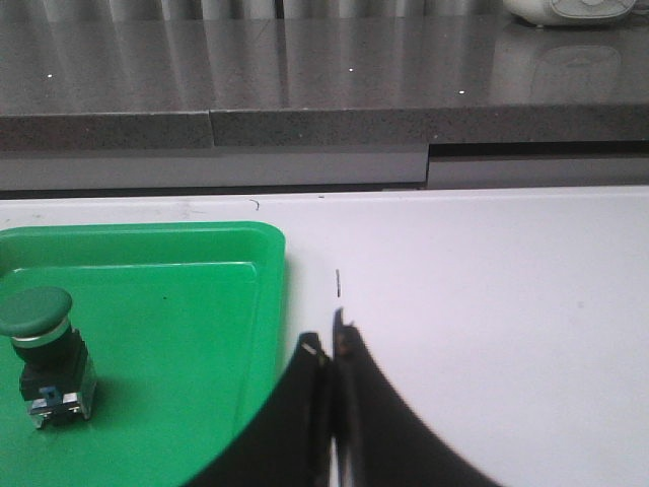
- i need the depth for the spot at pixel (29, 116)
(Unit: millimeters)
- 495 millimeters
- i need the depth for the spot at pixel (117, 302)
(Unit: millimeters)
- 386 millimeters
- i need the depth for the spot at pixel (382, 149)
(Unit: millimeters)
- 532 millimeters
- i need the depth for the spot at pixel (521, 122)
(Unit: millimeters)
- 500 millimeters
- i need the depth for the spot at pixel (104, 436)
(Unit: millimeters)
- 281 millimeters
